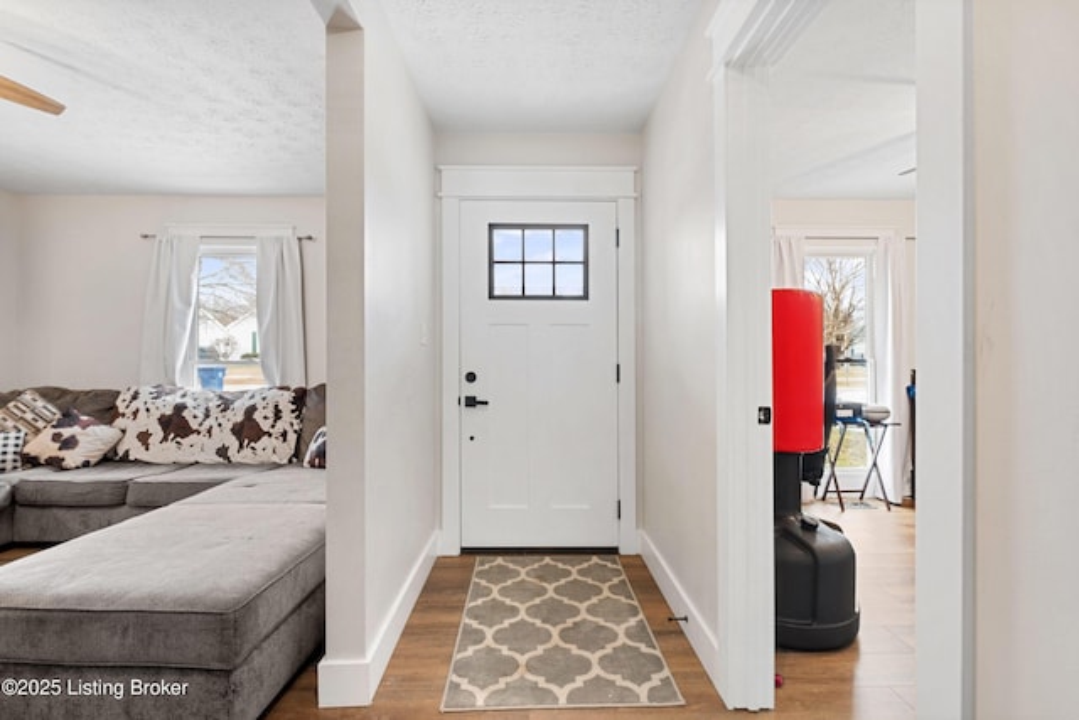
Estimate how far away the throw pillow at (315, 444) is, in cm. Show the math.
Endpoints: (322, 426), (319, 468)
Actual size ≈ 27.0 cm
Apparent size = √((322 − 319)² + (468 − 426)²) = 42 px
Focal length ≈ 540 px
Depth = focal length × actual size ÷ apparent size = 540 × 27.0 ÷ 42 = 347.1 cm
